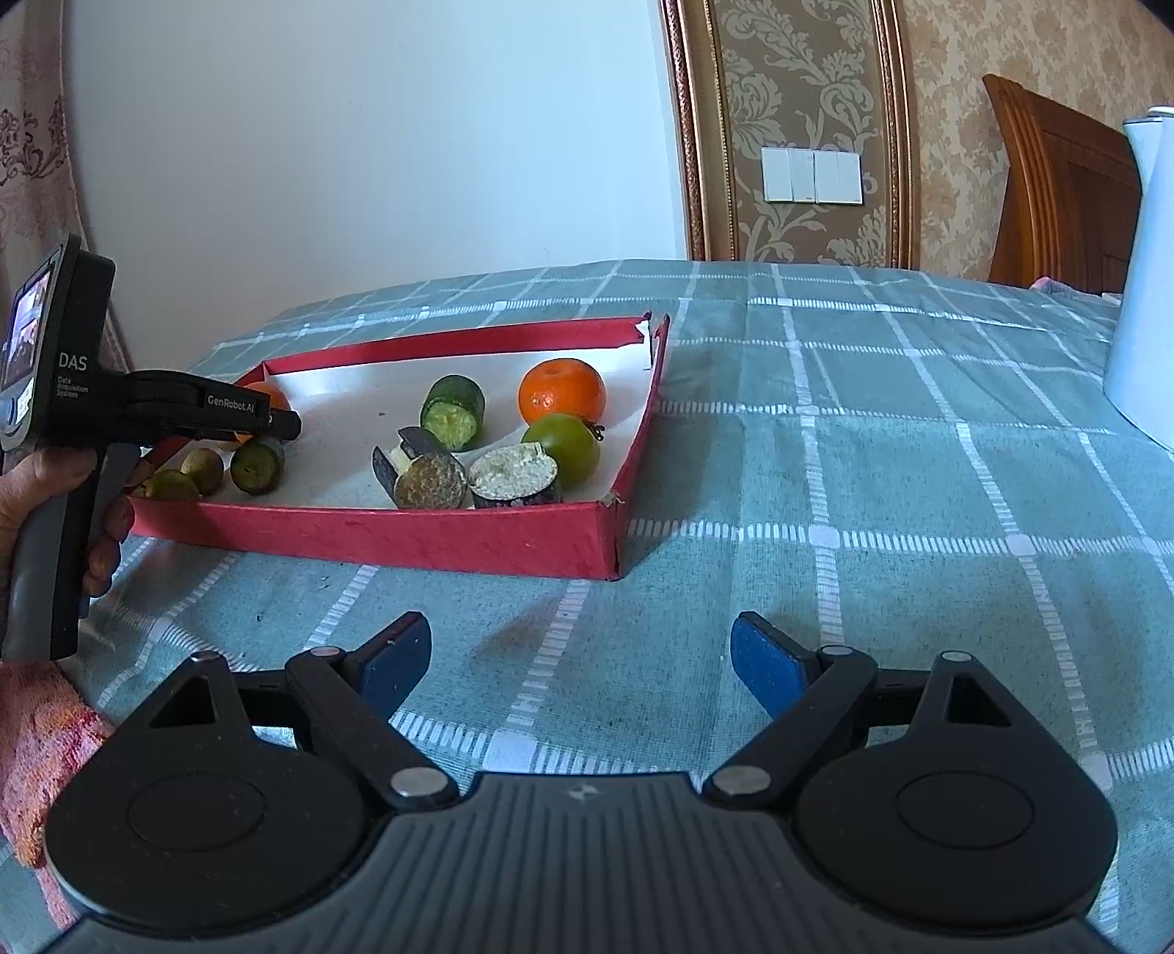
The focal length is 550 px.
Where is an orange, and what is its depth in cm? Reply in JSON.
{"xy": [560, 385], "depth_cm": 26.1}
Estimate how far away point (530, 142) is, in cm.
75.2
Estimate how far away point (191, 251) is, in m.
0.812
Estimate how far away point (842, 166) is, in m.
0.686
